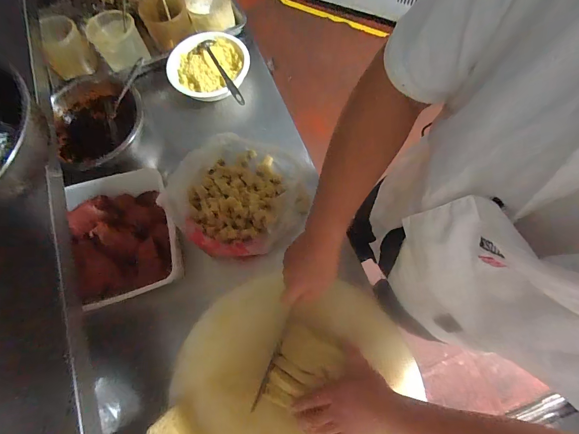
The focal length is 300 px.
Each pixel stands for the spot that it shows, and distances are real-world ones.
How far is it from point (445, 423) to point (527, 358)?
18.1 centimetres

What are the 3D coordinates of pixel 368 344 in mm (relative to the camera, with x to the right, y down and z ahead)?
(163, 262, 627)

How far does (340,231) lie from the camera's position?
0.465m

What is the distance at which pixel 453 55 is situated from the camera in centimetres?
29.3

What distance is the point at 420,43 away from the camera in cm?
31.2

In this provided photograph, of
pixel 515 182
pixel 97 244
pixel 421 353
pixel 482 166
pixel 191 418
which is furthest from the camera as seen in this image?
pixel 421 353

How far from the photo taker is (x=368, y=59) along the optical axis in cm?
208.5

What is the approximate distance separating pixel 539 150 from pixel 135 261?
723mm

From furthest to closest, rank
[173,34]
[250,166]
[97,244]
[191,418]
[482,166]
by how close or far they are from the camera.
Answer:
[173,34]
[250,166]
[97,244]
[191,418]
[482,166]

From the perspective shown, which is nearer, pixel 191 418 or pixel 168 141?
pixel 191 418

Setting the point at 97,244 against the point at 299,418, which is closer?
the point at 299,418

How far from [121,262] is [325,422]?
52.4 centimetres

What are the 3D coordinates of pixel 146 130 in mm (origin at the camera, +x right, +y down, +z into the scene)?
(-411, -249, 875)

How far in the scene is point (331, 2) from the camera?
207.5 centimetres

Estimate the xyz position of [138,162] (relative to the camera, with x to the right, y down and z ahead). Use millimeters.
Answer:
(-412, -149, 831)

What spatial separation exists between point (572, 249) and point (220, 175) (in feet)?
2.198

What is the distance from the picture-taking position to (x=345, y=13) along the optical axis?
2.010 metres

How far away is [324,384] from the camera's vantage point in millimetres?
537

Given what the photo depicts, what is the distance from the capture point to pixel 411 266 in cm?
46.5

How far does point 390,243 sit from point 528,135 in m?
0.286

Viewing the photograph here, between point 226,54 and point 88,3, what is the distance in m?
0.396

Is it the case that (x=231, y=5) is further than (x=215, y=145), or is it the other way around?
(x=231, y=5)

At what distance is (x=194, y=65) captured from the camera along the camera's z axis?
2.764 feet
